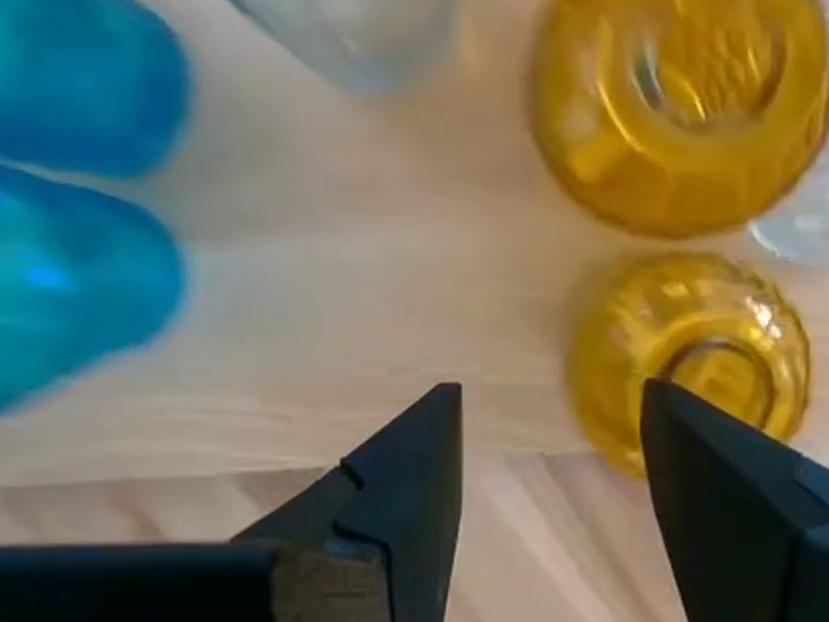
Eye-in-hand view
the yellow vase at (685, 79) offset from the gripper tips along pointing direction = 4 centimetres.
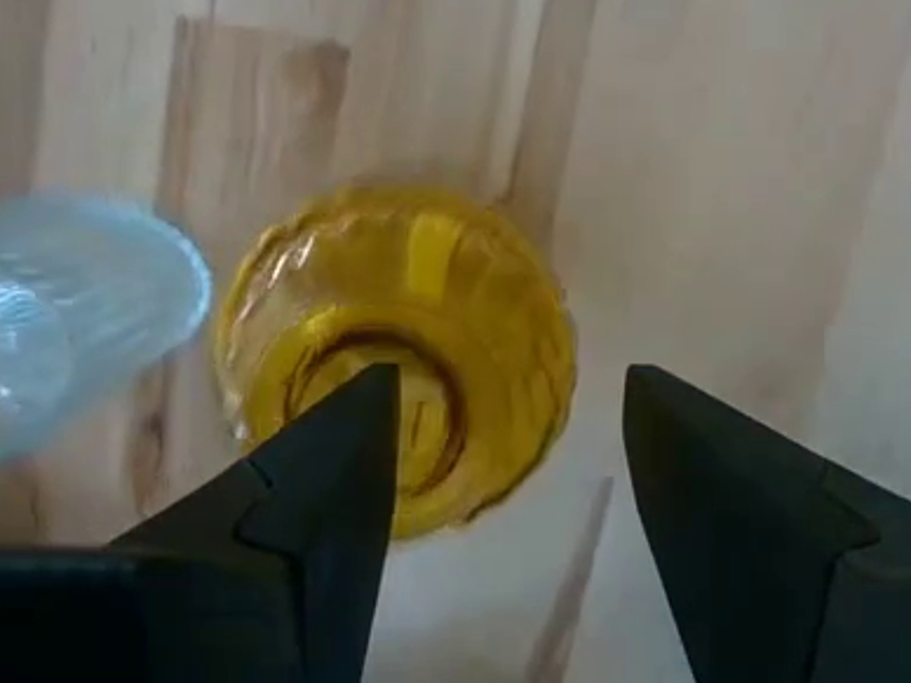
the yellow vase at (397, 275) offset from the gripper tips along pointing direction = 1 centimetre.
